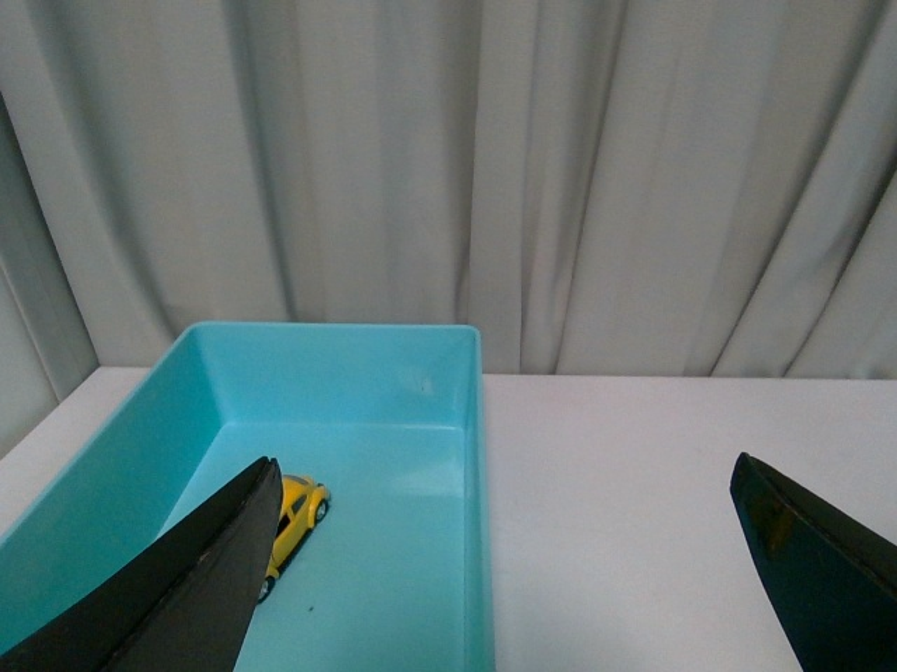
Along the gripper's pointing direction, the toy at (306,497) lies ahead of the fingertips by 7.8 inches.
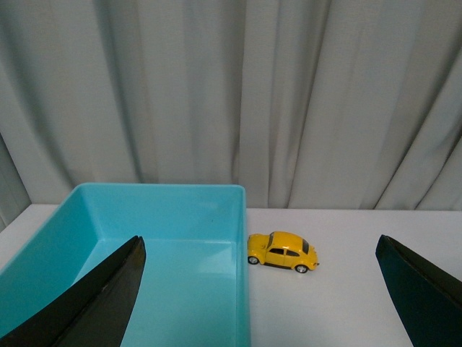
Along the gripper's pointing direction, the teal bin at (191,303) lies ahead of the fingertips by 6.3 inches.
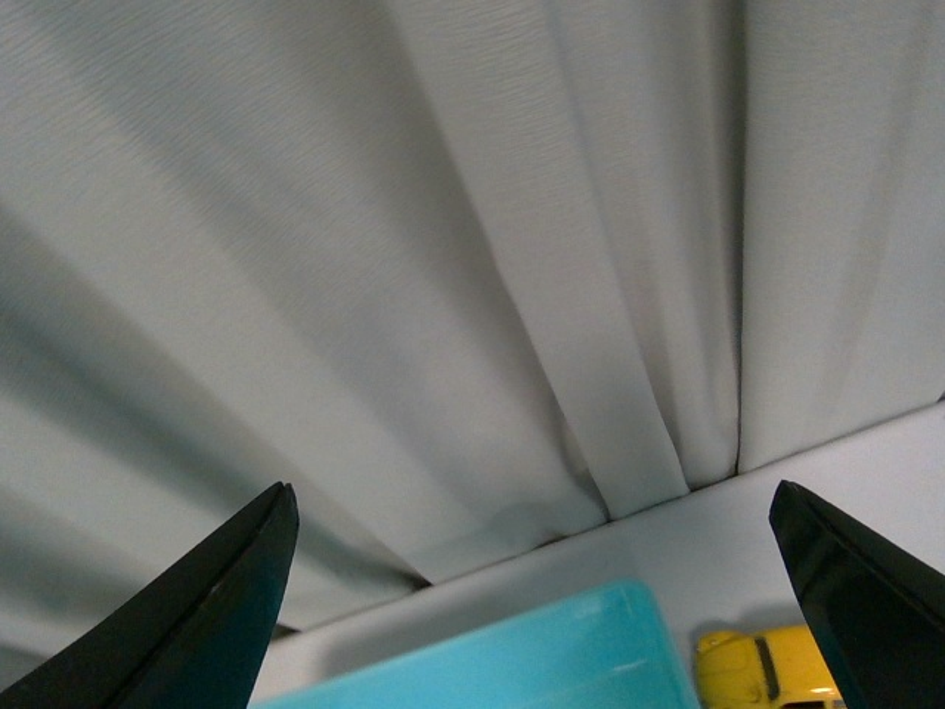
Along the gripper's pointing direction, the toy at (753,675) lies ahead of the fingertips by 4.0 inches.
